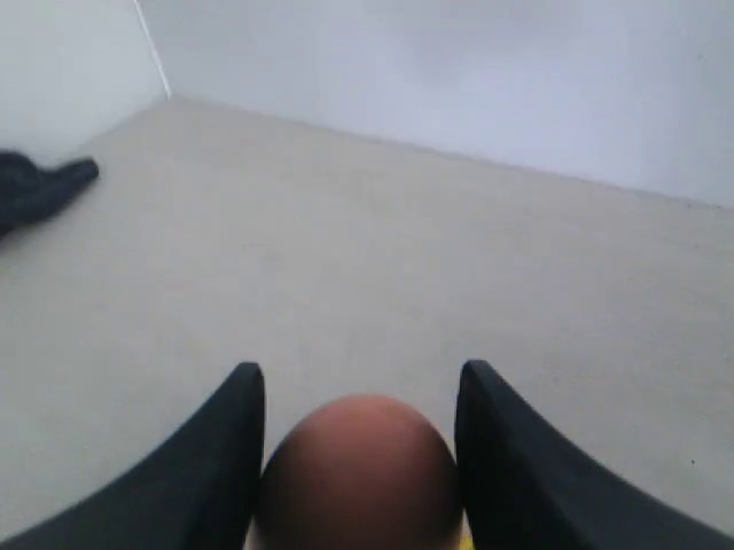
(1) Okay, point (532, 517) versus point (133, 33): which one's closer to the camera?
Solution: Point (532, 517).
(2) Okay, point (407, 150) versus point (215, 439): which one's closer to the camera?
Solution: Point (215, 439).
(3) Okay, point (696, 469) versus point (594, 385): which one's closer to the camera?
Solution: Point (696, 469).
(4) How far apart, point to point, are point (696, 469) and point (215, 439)? (Unit: mm) Write numbers in words.
Solution: Two hundred eighty-eight millimetres.
(5) Give an estimate of the distance between point (133, 33) and point (407, 150). (Unit: mm) Write numbers in words.
Solution: Three hundred ninety-three millimetres.
